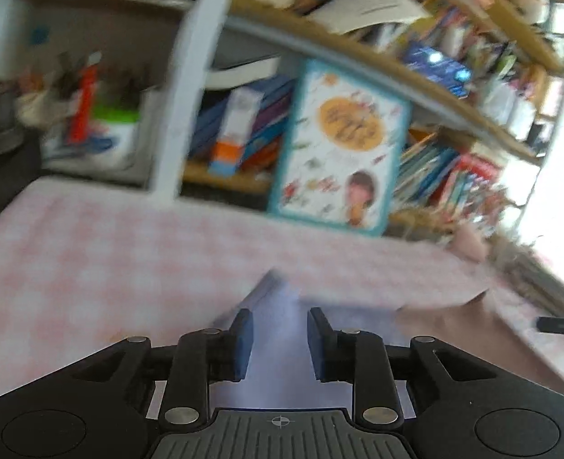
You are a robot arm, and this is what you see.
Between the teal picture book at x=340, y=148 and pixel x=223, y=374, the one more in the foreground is pixel x=223, y=374.
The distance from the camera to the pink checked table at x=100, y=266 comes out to 11.7 inches.
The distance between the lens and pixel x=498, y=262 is 29.8 inches.
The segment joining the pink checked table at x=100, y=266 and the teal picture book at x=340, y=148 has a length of 17.3 inches.
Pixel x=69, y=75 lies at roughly 20.5 inches from the camera.
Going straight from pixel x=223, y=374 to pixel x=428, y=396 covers 2.2 inches.
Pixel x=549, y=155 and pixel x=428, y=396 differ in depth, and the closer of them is pixel x=428, y=396.
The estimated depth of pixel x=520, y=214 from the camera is 32.2 inches.
